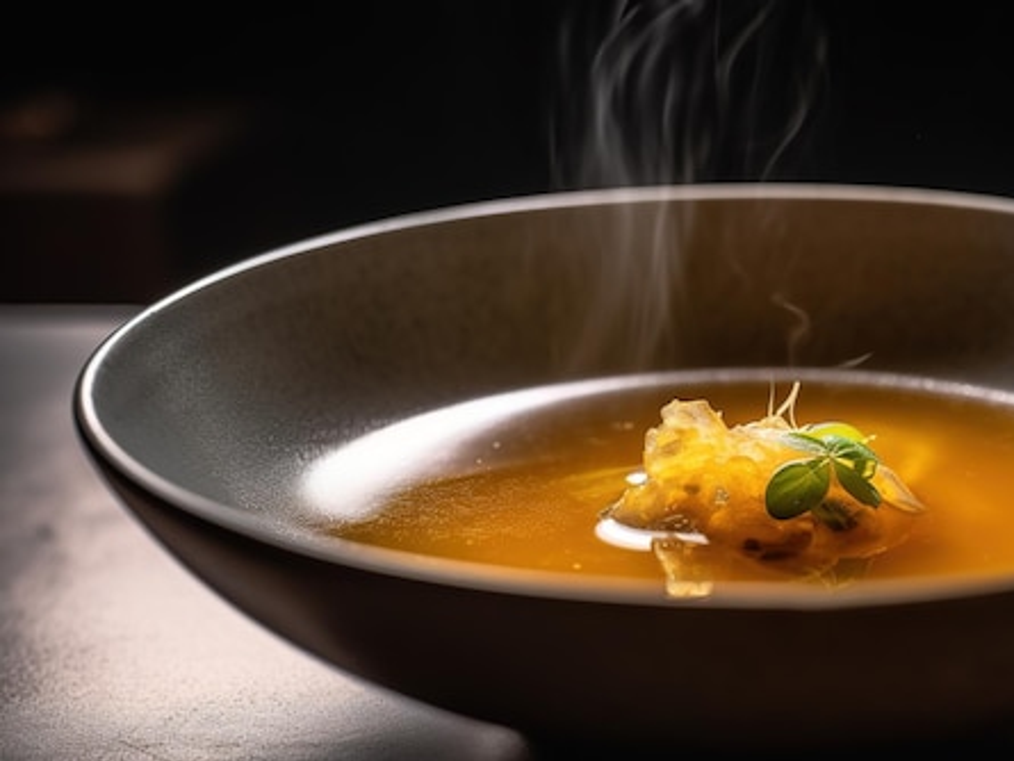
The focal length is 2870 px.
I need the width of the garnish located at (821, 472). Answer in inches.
0.8 in
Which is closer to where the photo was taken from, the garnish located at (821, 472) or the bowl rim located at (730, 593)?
the bowl rim
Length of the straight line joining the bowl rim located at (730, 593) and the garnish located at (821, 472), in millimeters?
93 mm
